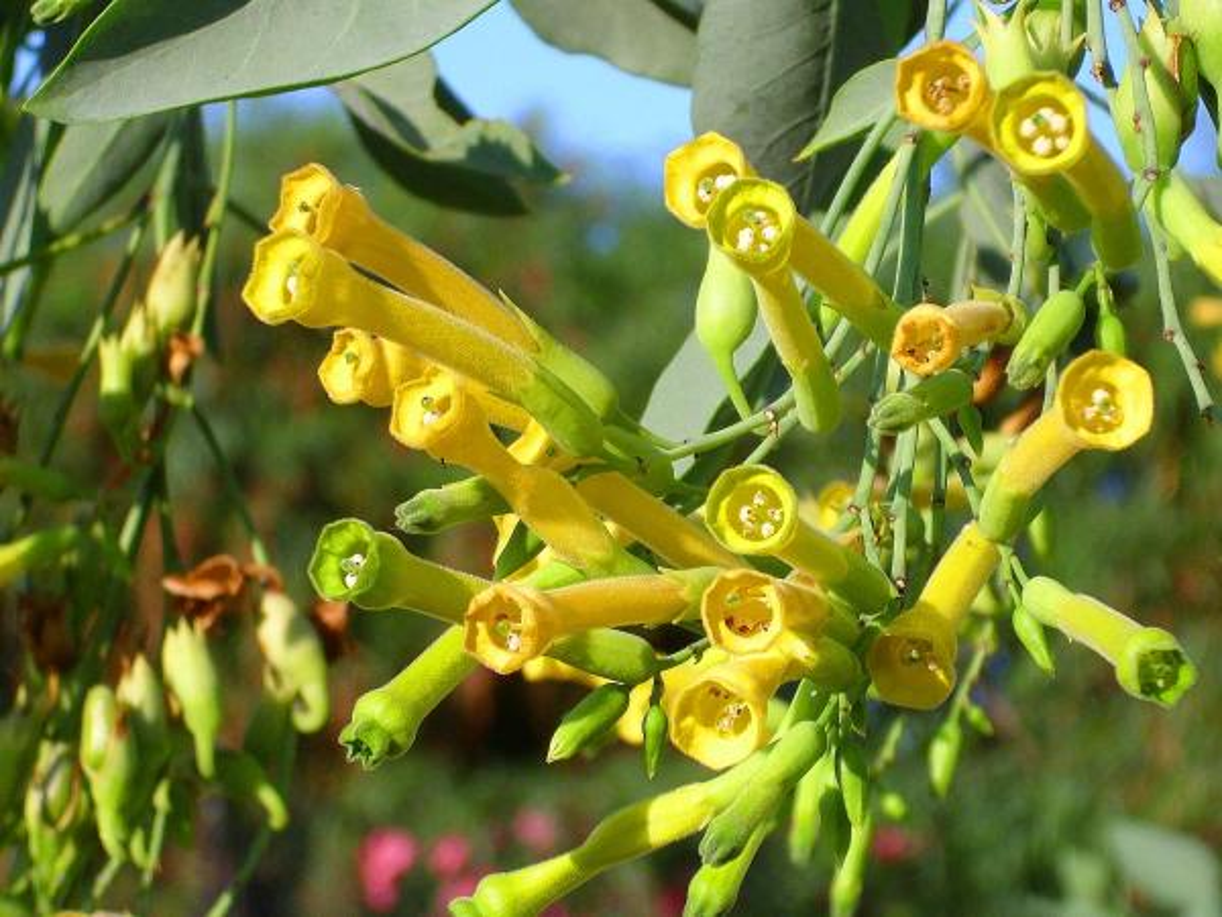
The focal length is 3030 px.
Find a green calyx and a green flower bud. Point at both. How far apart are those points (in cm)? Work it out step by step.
Green calyx: pixel (921, 402), depth ≈ 28.8 cm
Green flower bud: pixel (385, 573), depth ≈ 28.1 cm
Gap in the image plane ≈ 5.3 cm
Depth gap = 28.8 - 28.1 = 0.7 cm
Total distance = √(gap in the image plane² + depth gap²) = √(5.3² + 0.7²) = 5.3 cm
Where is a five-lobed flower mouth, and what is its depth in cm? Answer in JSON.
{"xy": [1106, 400], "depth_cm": 27.4}
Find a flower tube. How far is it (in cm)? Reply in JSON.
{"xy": [414, 327], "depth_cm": 28.6}
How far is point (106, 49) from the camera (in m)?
0.326
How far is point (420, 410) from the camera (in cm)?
28.6
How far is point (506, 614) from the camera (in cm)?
27.5
